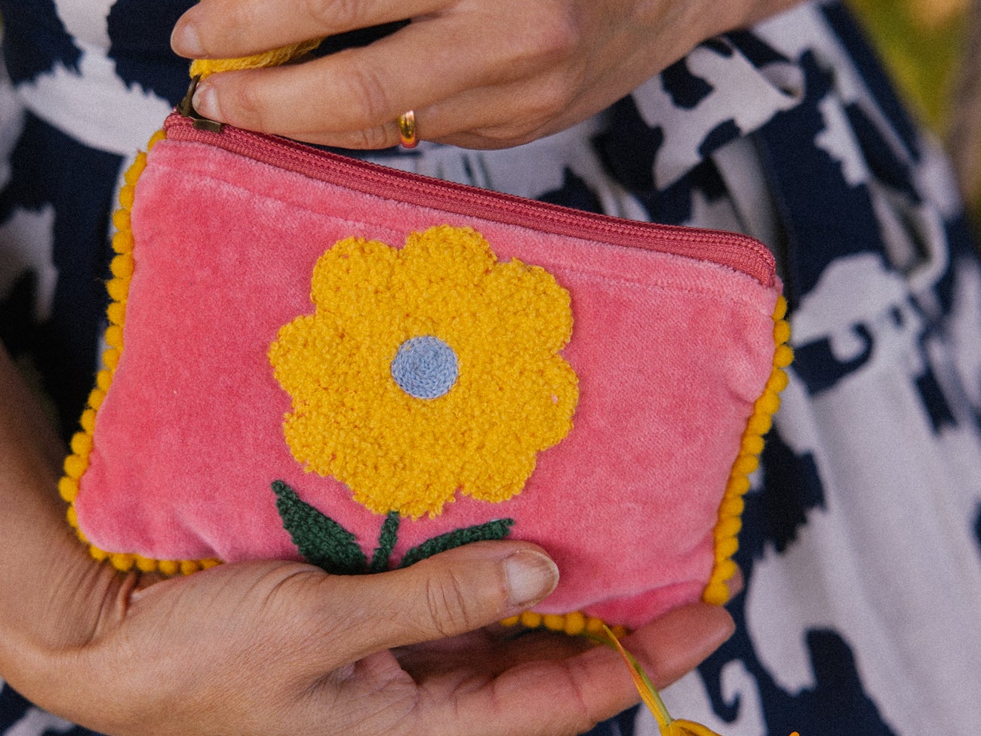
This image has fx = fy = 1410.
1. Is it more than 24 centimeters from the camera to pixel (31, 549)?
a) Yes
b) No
a)
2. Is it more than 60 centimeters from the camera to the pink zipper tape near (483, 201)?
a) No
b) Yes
a)
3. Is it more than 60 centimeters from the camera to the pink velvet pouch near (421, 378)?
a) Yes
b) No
b)
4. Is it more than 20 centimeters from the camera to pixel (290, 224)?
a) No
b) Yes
b)
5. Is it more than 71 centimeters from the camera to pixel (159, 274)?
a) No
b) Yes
a)
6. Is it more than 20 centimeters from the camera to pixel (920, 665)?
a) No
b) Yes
b)
